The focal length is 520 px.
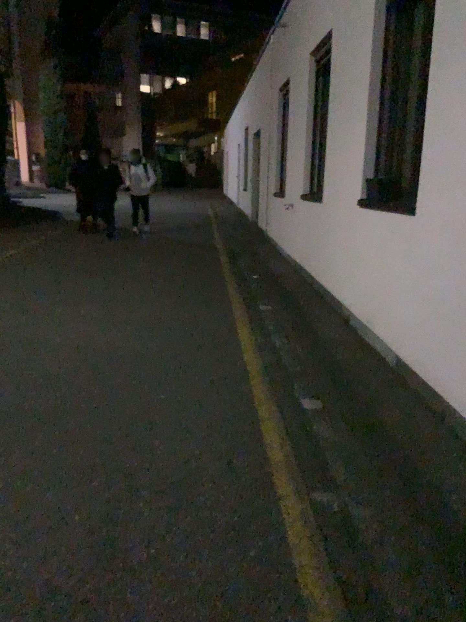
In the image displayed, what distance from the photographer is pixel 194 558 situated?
1925 millimetres

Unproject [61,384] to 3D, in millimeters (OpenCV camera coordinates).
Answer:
(-1109, 516, 3375)

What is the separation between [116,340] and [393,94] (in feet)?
9.84

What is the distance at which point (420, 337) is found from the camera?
3.10 meters

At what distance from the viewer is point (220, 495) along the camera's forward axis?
231 cm

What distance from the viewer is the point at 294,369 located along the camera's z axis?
3.75m

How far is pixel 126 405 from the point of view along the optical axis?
312cm

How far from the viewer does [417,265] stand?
312 cm

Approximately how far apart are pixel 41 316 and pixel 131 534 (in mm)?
3146

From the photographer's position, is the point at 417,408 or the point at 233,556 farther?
the point at 417,408

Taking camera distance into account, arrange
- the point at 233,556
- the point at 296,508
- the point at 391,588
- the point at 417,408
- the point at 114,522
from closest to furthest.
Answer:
the point at 391,588, the point at 233,556, the point at 114,522, the point at 296,508, the point at 417,408

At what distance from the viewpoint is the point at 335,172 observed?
484cm

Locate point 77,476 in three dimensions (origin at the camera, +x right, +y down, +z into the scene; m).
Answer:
(-0.71, 0.79, 2.39)

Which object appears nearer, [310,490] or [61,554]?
[61,554]

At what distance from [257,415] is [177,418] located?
0.47m

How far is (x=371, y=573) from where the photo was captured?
188 centimetres

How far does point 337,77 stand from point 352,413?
318 centimetres

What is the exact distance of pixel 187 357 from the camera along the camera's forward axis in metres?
3.99

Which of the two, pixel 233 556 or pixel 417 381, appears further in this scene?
pixel 417 381

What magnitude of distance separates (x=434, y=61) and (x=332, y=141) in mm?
2014

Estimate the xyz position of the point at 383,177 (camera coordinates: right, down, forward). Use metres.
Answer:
(1.24, -1.04, 4.27)

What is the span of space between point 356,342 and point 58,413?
7.72ft

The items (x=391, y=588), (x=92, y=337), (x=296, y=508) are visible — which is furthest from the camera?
(x=92, y=337)
